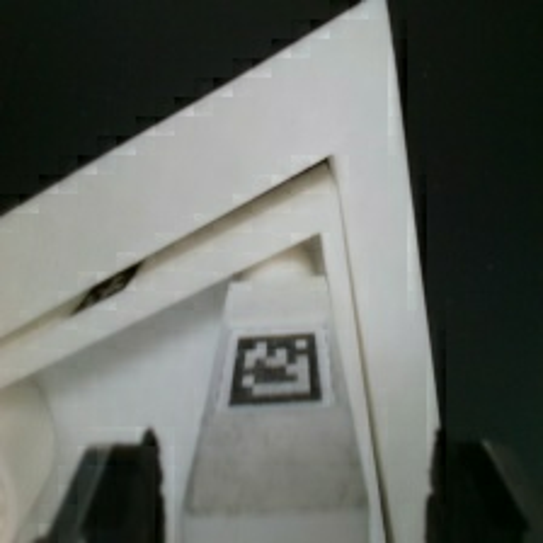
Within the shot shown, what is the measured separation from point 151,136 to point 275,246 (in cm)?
4.0

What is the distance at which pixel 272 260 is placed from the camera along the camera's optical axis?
12.5 cm

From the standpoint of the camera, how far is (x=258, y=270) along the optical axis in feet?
0.411

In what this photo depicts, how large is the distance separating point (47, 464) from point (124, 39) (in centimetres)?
10.0

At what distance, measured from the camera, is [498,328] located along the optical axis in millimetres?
149

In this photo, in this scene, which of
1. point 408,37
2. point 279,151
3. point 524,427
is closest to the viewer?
point 279,151

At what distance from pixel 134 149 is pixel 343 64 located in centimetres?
6.1

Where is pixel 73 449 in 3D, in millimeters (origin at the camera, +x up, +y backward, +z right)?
(-43, -161, -84)

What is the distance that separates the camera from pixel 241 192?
0.113 meters

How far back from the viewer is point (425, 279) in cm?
14.6

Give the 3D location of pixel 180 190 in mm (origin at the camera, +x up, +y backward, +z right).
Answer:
(13, -113, -28)

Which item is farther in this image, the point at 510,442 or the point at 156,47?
the point at 510,442

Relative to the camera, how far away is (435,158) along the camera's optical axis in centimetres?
13.8

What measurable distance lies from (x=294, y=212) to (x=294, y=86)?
0.020 metres

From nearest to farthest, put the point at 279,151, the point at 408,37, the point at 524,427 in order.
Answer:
the point at 279,151, the point at 408,37, the point at 524,427

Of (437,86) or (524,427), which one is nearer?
(437,86)

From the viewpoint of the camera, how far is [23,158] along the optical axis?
0.464 feet

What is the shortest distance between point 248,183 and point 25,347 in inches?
3.09

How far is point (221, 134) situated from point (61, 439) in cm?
10.9

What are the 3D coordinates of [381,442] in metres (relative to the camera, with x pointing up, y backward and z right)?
(-0.033, -0.129, 0.036)

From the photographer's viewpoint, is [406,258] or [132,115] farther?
[132,115]

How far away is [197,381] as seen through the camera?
0.155m

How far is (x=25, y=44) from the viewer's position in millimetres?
135
